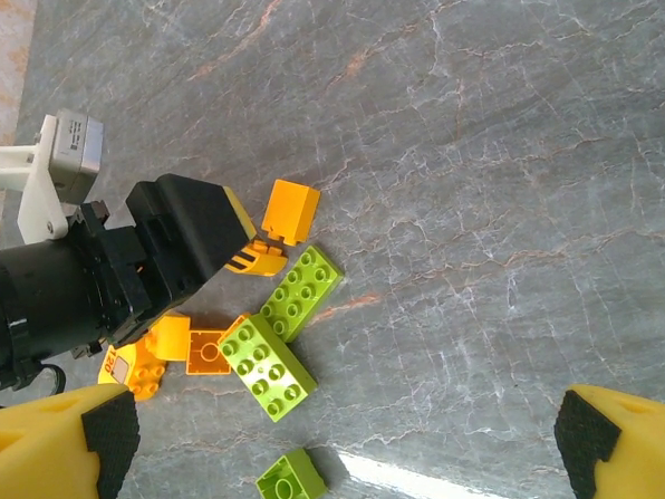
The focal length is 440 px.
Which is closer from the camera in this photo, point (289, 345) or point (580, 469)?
point (580, 469)

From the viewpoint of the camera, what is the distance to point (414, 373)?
260 mm

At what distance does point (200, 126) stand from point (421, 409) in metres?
0.302

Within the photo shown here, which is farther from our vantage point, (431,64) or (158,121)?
(158,121)

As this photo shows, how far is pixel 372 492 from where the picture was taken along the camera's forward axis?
0.870ft

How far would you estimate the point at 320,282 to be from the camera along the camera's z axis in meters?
0.292

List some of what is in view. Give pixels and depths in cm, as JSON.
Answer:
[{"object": "small lime brick", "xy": [290, 486], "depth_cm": 27.1}]

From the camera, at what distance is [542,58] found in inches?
9.50

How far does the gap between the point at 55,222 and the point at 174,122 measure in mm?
231

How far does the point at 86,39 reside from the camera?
21.05 inches

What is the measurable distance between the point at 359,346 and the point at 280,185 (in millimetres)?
126

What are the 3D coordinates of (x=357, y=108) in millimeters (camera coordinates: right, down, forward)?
(18, -99, 306)

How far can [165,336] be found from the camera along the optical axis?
0.324m

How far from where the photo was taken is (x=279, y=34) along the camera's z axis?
356 mm

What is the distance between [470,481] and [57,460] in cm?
22.3

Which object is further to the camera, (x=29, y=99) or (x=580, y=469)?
(x=29, y=99)

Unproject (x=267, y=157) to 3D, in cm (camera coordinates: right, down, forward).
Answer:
(-5.2, -7.3, 34.6)

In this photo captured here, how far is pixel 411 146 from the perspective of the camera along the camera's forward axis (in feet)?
0.918
